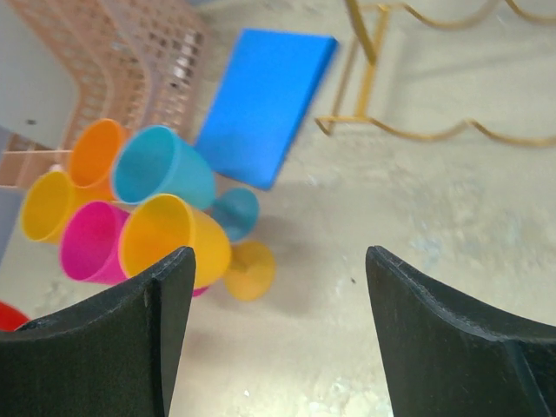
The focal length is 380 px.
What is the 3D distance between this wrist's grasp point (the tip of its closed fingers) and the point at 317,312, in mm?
288

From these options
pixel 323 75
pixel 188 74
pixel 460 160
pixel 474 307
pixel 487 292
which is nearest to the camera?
pixel 474 307

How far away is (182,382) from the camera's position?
465 millimetres

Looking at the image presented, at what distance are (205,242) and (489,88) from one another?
34.6 centimetres

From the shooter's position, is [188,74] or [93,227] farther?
[188,74]

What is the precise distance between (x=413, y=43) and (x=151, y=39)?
14.16 inches

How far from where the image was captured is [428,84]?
0.441 m

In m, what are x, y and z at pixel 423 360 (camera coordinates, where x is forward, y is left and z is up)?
(0.089, -0.035, -0.037)

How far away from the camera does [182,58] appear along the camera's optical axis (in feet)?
1.954

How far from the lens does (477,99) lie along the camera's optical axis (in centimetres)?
41.1

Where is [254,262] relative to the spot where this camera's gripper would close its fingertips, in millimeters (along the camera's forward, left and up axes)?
(319, 29, -50)

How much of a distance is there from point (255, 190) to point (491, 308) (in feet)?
1.412

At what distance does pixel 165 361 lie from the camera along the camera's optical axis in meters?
0.111

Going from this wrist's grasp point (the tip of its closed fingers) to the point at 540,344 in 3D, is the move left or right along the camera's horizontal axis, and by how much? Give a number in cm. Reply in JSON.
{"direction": "right", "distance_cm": 3.4}

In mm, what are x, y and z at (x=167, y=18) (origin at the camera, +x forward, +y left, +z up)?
(560, 163, 280)

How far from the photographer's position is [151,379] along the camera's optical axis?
10.0 centimetres

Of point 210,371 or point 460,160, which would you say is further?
point 210,371

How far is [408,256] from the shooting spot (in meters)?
0.392

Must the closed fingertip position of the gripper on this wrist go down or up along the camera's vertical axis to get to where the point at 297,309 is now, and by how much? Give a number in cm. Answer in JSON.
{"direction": "down", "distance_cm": 9.8}

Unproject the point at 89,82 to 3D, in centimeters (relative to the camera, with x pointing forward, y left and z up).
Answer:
(61.8, 30.7, 20.4)

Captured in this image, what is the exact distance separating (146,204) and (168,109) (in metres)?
0.268

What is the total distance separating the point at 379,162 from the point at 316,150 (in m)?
0.084

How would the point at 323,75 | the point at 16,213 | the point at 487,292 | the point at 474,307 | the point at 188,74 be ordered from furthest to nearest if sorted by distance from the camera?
the point at 16,213 > the point at 188,74 > the point at 323,75 > the point at 487,292 > the point at 474,307

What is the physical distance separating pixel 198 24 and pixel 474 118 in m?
0.451

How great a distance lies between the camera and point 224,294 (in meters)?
0.477

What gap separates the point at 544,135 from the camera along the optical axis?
1.210ft

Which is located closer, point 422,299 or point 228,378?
point 422,299
